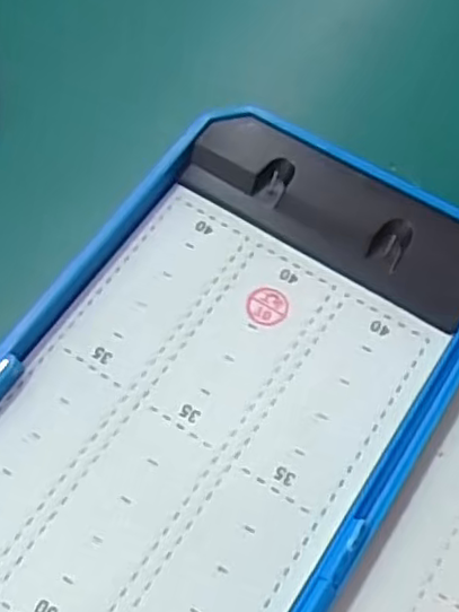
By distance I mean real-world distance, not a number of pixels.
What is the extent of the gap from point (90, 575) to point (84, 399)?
0.129 ft

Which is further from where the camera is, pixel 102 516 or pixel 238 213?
pixel 238 213

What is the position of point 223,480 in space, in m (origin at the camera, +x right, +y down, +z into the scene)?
(-0.001, 0.039, 0.163)

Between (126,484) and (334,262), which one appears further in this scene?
(334,262)

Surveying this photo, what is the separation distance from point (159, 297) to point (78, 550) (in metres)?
0.063

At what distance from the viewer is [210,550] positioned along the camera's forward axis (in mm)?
156

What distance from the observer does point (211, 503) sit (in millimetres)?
161

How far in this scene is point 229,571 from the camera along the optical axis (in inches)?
6.08

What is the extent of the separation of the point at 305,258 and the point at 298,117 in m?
0.164

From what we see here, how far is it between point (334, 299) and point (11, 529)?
9.2 centimetres

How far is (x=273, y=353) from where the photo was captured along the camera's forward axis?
6.98 inches

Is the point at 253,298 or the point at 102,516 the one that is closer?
the point at 102,516

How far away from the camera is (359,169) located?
7.65 inches

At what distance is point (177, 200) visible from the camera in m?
0.197

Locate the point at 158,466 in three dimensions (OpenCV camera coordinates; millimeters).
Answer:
(-16, 36, 164)

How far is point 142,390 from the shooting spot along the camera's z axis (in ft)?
0.566

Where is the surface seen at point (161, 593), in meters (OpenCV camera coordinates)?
(-0.014, 0.060, 0.152)

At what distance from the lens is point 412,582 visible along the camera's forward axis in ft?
0.505

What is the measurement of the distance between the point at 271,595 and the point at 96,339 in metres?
0.071

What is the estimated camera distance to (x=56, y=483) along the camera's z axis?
0.162 meters

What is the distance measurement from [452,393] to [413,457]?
0.018m
